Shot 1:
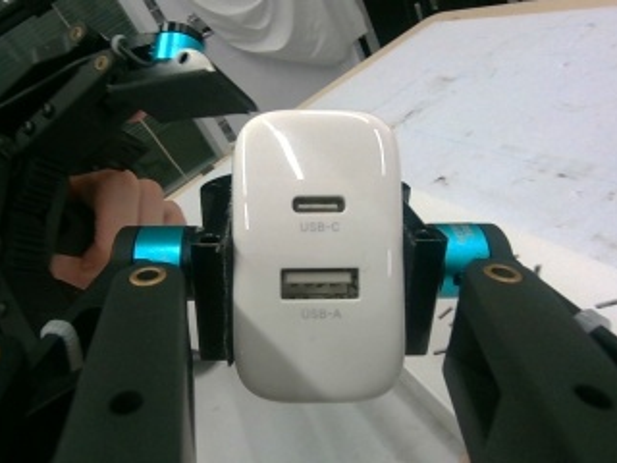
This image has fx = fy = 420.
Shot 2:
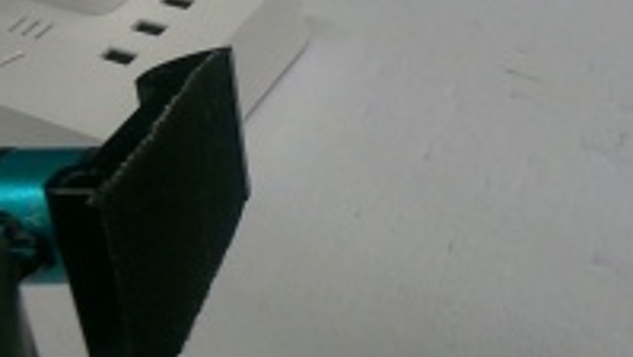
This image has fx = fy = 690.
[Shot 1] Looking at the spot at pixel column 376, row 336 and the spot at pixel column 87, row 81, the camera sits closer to the spot at pixel column 376, row 336.
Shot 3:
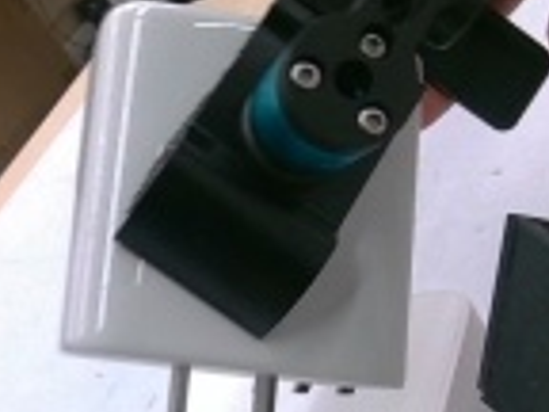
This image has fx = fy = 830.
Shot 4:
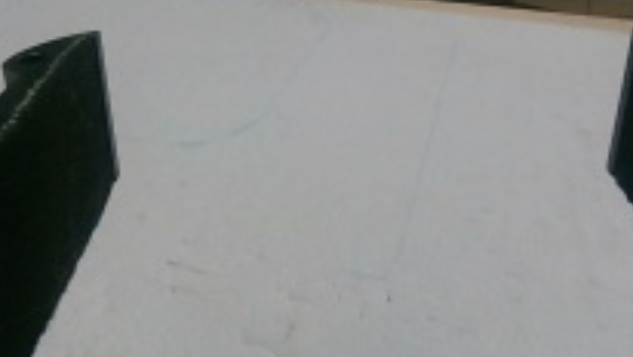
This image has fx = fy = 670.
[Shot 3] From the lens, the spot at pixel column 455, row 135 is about 344 mm away.
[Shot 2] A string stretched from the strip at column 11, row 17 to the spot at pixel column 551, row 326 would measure 200 mm.
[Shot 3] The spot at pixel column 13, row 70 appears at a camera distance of 2697 mm.
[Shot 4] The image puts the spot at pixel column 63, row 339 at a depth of 178 mm.
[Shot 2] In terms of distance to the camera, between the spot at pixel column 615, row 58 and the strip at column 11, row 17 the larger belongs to the strip at column 11, row 17.
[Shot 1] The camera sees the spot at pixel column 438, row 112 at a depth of 396 mm.
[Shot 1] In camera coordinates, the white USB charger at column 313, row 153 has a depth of 88 mm.
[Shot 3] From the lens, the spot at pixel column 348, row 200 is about 105 mm away.
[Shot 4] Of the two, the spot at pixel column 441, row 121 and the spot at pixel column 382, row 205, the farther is the spot at pixel column 441, row 121.
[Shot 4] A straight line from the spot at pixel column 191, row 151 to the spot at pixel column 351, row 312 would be 102 mm long.
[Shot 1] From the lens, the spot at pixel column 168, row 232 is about 91 mm away.
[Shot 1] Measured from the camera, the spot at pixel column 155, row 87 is 120 mm away.
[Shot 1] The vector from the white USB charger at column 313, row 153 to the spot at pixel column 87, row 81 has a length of 85 mm.
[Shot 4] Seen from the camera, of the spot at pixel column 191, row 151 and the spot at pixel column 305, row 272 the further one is the spot at pixel column 191, row 151.
